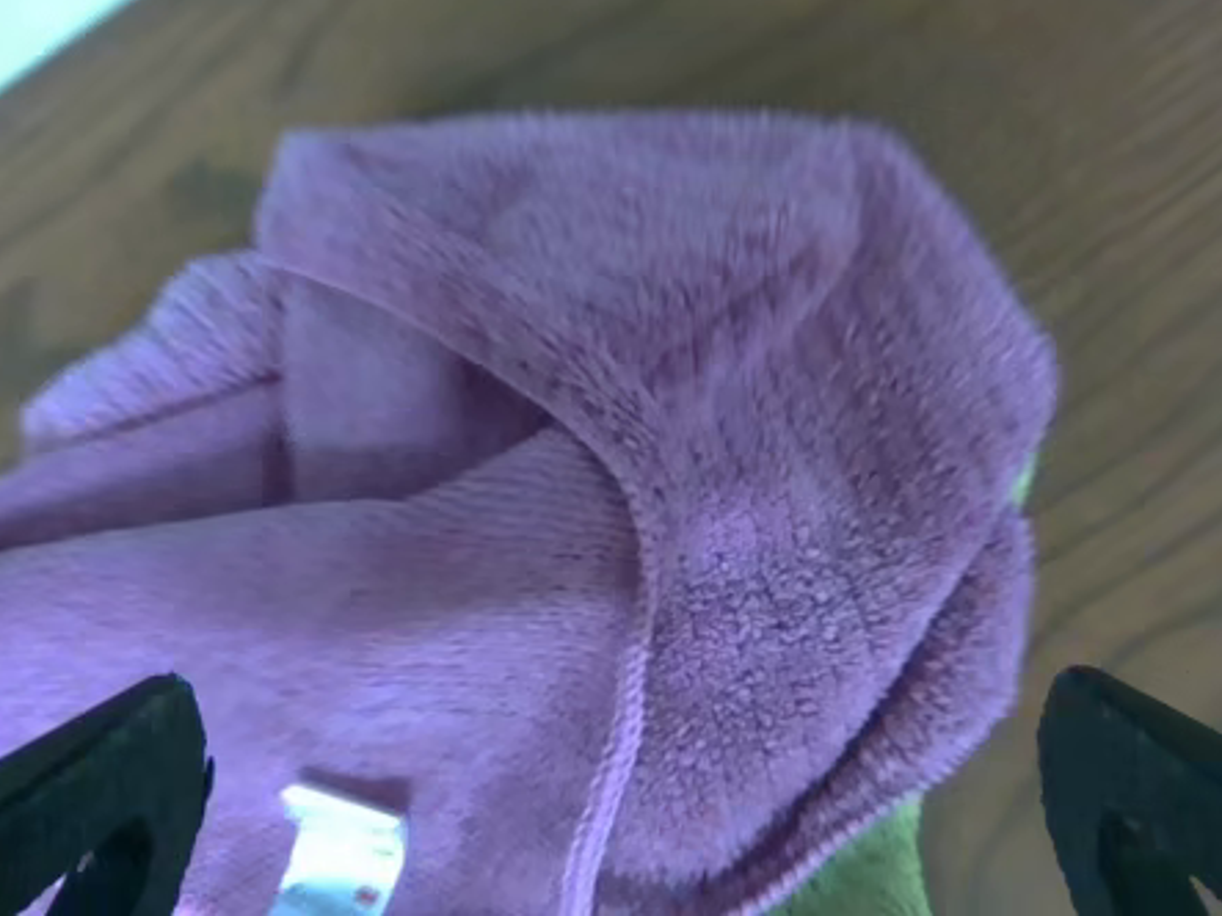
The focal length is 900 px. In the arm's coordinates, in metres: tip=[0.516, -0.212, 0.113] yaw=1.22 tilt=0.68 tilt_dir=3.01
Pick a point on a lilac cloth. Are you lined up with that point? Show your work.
Lilac cloth: pixel (533, 462)
Spot straight below the gripper: (669, 698)
Error right in the picture ≈ -0.018 m
Error up in the picture ≈ 0.037 m
Picture right, in the arm's axes = (cos(yaw), sin(yaw)) = (cos(1.22), sin(1.22)) = (0.344, 0.939)
Picture up, in the arm's axes = (-sin(yaw), cos(yaw)) = (-0.939, 0.344)
Move = error right × picture right + error up × picture up = -0.018 × (0.344, 0.939) + 0.037 × (-0.939, 0.344) = (-0.041, -0.004) m
New position = tip + move = (0.516, -0.212) + (-0.041, -0.004) = (0.475, -0.216) m
Distance to move = √((-0.041)² + (-0.004)²) = 0.041 m
Lined up (within 0.02 m)? 0.041 ≥ 0.02, so no
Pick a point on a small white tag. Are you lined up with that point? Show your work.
Small white tag: pixel (348, 856)
Spot straight below the gripper: (669, 698)
Error right in the picture ≈ -0.058 m
Error up in the picture ≈ -0.030 m
Picture right, in the arm's axes = (cos(yaw), sin(yaw)) = (cos(1.22), sin(1.22)) = (0.344, 0.939)
Picture up, in the arm's axes = (-sin(yaw), cos(yaw)) = (-0.939, 0.344)
Move = error right × picture right + error up × picture up = -0.058 × (0.344, 0.939) + (-0.030) × (-0.939, 0.344) = (0.008, -0.065) m
New position = tip + move = (0.516, -0.212) + (0.008, -0.065) = (0.524, -0.277) m
Distance to move = √(0.008² + (-0.065)²) = 0.065 m
Lined up (within 0.02 m)? 0.065 ≥ 0.02, so no
